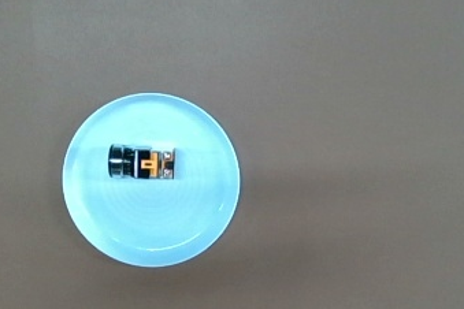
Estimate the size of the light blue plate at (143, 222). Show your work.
True size ≈ 18.4 cm
Edge pixels: (63, 179), (238, 179)
Apparent size = 238 − 63 = 175 px
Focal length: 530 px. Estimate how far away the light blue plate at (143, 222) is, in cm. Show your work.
Depth = focal length × true size ÷ apparent size = 530 × 18.4 ÷ 175 = 55.7 cm
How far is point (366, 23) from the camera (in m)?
0.54
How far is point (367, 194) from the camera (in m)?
0.58
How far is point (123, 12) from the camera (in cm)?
53.1
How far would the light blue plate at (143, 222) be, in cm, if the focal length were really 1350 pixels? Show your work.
Depth = focal length × true size ÷ apparent size = 1350 × 18.4 ÷ 175 = 141.9 cm
